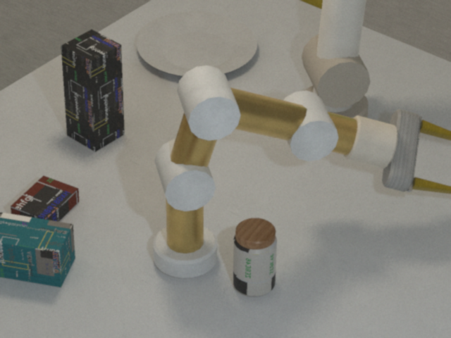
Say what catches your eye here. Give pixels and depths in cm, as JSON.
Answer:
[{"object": "box", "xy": [93, 89], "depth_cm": 237.2}]

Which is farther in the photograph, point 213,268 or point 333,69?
point 333,69

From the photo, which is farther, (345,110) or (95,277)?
(345,110)

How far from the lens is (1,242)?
7.057 feet

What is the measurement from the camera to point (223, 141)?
8.126ft

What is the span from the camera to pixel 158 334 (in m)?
2.099

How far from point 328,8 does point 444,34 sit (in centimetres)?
221.1

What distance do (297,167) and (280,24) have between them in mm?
448

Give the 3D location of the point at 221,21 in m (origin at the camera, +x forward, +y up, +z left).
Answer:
(2.756, 0.280, 0.007)

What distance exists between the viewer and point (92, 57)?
7.694 feet

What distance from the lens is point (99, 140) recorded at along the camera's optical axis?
244.0cm

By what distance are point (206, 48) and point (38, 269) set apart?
2.282 feet

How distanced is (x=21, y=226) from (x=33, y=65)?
2.229 metres

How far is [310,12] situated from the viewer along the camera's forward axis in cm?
281.5

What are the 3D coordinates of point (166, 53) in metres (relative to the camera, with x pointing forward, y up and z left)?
(2.686, 0.214, 0.109)

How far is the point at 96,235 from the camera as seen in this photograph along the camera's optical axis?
2275 millimetres

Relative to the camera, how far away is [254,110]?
2088 millimetres

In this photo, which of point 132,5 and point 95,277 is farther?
point 132,5
